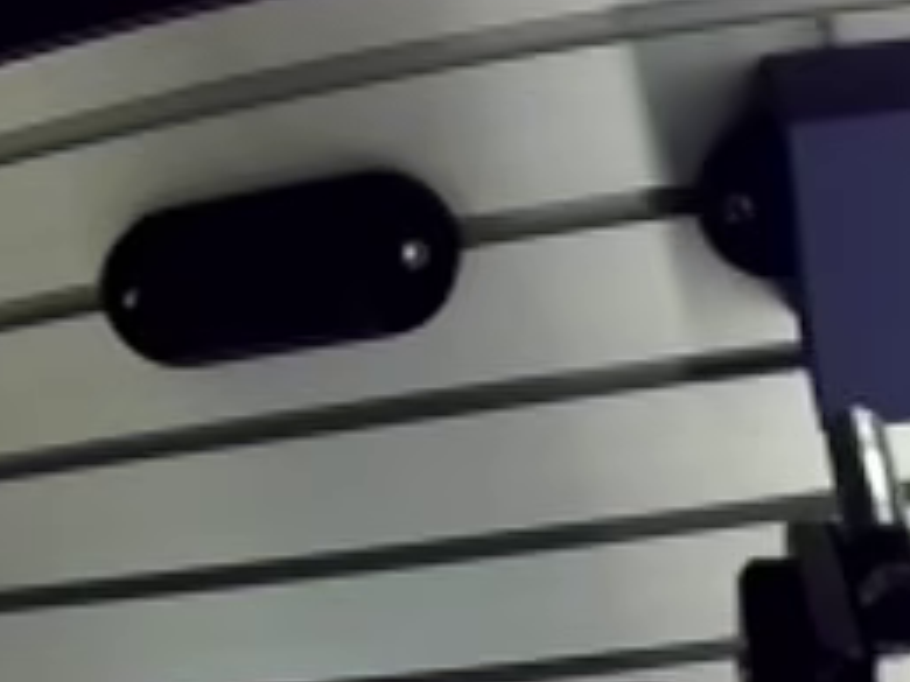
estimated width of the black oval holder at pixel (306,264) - 44 millimetres.
